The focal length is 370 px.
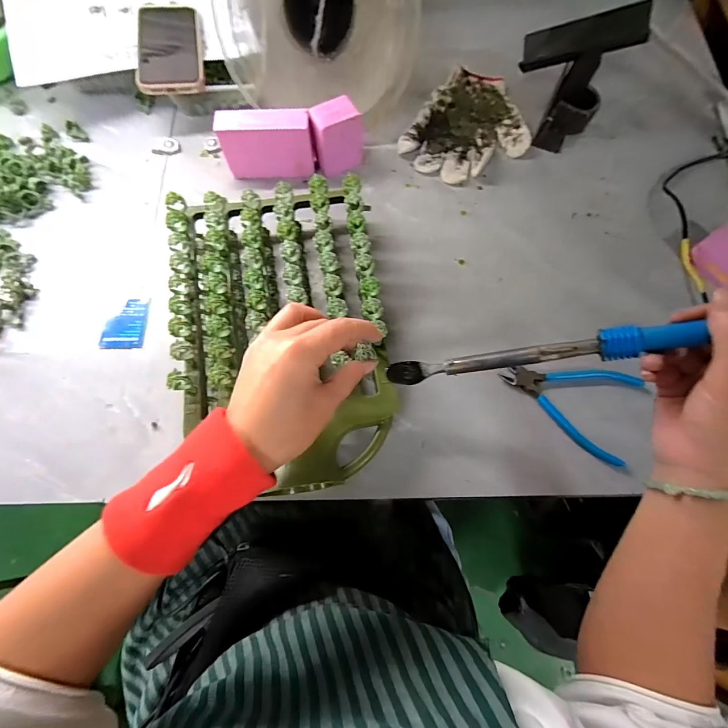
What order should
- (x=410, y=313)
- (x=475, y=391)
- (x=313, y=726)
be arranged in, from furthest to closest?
(x=410, y=313), (x=475, y=391), (x=313, y=726)

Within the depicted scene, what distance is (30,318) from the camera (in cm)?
43.9

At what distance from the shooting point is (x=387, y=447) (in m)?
0.384

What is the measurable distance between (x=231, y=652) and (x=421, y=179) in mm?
576

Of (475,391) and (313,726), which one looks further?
(475,391)

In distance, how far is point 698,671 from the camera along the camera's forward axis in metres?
0.248

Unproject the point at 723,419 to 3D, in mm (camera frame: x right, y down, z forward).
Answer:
(236, 37, 237)

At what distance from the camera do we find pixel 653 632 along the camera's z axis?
0.855 ft

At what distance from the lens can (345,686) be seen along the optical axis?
0.263 meters

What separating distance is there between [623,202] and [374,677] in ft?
1.998

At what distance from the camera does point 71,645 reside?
19.8 cm

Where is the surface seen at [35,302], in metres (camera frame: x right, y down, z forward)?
(-0.386, -0.071, 0.445)

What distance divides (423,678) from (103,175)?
66.3 centimetres

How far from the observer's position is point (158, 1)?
56.1 centimetres

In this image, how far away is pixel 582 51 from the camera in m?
0.466

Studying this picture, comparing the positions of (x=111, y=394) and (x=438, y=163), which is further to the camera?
(x=438, y=163)

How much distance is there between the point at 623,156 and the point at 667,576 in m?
0.534

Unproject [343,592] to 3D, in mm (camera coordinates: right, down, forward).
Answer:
(-21, 236, 364)

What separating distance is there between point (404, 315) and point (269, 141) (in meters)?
0.269

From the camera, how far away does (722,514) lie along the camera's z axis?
0.244 metres

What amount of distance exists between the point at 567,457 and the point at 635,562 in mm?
115

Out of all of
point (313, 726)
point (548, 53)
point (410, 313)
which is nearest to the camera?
point (313, 726)

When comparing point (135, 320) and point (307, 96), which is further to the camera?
point (307, 96)
